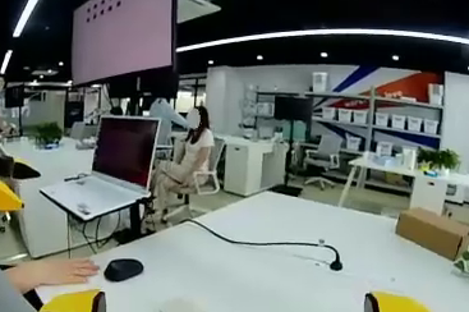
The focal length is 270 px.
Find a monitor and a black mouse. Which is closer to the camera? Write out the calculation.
Monitor: pixel (127, 140), depth: about 89.2 cm
Black mouse: pixel (120, 270), depth: about 56.7 cm
Depths: 56.7 < 89.2
Answer: black mouse
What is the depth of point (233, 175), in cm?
418.4
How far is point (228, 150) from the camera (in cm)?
416.4
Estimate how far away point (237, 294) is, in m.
0.558
